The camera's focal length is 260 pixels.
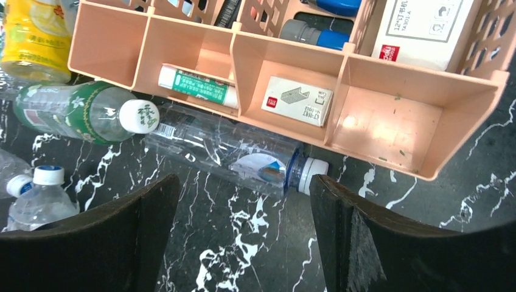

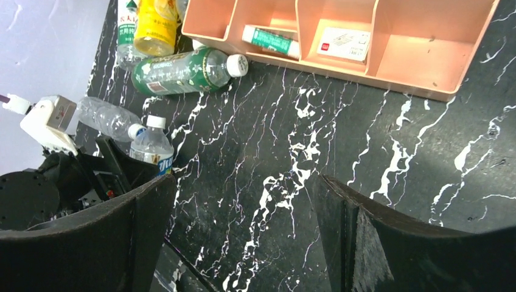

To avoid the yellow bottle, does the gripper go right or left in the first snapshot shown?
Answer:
right
